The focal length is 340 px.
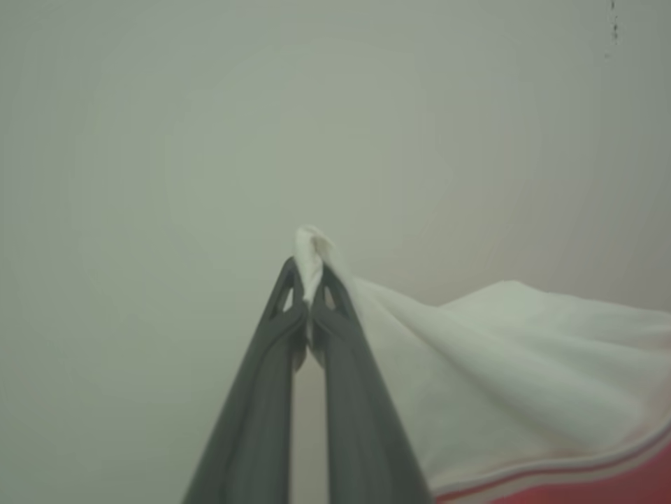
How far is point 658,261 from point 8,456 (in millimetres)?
545

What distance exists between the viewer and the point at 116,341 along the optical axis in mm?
254

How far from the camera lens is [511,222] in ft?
0.83

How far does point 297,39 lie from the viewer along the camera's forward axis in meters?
0.32

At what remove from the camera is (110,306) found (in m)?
0.25

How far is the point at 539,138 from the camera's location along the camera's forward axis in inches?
9.62

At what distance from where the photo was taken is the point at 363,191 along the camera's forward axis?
0.847 ft

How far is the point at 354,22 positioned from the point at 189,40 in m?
0.16

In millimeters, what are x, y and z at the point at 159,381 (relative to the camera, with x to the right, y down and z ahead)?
(-135, 100, 261)

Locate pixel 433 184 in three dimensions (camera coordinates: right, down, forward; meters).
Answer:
(0.070, -0.049, 0.249)

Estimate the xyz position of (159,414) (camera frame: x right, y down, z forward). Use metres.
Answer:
(-0.138, 0.127, 0.265)

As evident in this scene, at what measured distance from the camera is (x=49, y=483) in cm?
27.4

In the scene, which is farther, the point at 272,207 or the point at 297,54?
the point at 297,54

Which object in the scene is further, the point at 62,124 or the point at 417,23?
the point at 417,23

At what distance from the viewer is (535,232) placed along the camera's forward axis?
256 millimetres

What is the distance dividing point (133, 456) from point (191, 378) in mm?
87

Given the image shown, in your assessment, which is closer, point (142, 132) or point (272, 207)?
point (272, 207)

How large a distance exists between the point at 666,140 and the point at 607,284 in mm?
114

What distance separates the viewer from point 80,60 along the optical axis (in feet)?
0.94

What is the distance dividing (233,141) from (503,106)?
8.82 inches

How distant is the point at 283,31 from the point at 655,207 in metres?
0.34
